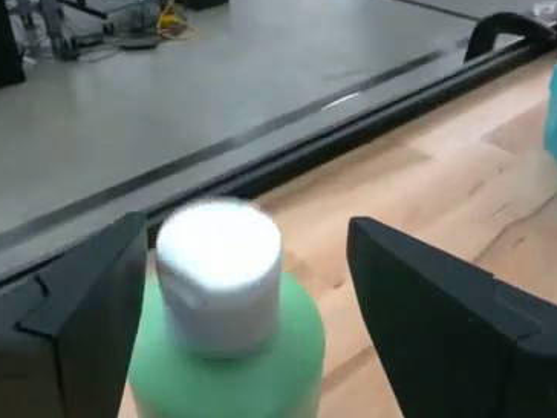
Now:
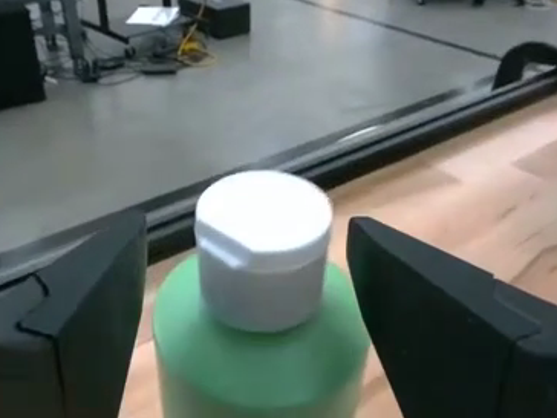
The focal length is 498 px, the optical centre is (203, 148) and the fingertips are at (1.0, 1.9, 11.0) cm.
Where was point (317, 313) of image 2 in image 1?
[273, 338]
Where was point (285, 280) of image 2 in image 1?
[239, 314]
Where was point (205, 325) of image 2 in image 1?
[171, 355]
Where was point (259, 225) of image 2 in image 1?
[218, 258]
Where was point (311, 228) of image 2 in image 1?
[263, 261]
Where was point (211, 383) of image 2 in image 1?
[178, 406]
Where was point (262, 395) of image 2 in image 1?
[225, 415]
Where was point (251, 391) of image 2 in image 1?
[215, 411]
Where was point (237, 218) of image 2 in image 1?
[200, 253]
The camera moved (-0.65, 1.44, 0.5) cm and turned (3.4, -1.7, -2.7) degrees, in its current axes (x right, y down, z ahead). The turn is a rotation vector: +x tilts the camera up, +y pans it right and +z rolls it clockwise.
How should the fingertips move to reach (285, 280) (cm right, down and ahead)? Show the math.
In image 1: (239, 314)
Lens distortion: small
With the camera's turn undone = (239, 314) rotated by (-3.4, 1.7, 2.7) degrees = (246, 350)
Shift in y = 350 - 280 = 70 px
Pixels from centre = 350 - 148 = 202 px
Depth = (focal length * move down - pixels from centre * move ahead) / shift = (498 * 1.44 - 202 * 0.5) / 70 = (717.12 - 101) / 70 = 616.12 / 70 = 8.8 cm
Right of the camera = (x - centre x) * depth / focal length = (285 - 203) * 8.8 / 498 = 1.4 cm
Down from the camera = (y - centre y) * depth / focal length = (280 - 148) * 8.8 / 498 = 2.3 cm
Offset = (right, down, depth) - fingertips = (1.4, 2.3, 8.8) - (1.0, 1.9, 11.0) = (0.4, 0.4, -2.2) cm
Would closing now pinch that exact spot? yes
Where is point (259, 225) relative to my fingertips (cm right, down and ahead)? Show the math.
In image 1: (218, 258)
Lens distortion: small
With the camera's turn undone = (218, 258) rotated by (-3.4, 1.7, 2.7) degrees = (227, 291)
Shift in y = 291 - 225 = 66 px
Pixels from centre = 291 - 148 = 143 px
Depth = (focal length * move down - pixels from centre * move ahead) / shift = (498 * 1.44 - 143 * 0.5) / 66 = (717.12 - 71.5) / 66 = 645.62 / 66 = 9.8 cm
Right of the camera = (x - centre x) * depth / focal length = (259 - 203) * 9.8 / 498 = 1.1 cm
Down from the camera = (y - centre y) * depth / focal length = (225 - 148) * 9.8 / 498 = 1.5 cm
Offset = (right, down, depth) - fingertips = (1.1, 1.5, 9.8) - (1.0, 1.9, 11.0) = (0.1, -0.4, -1.2) cm
Would closing now pinch that exact spot? yes
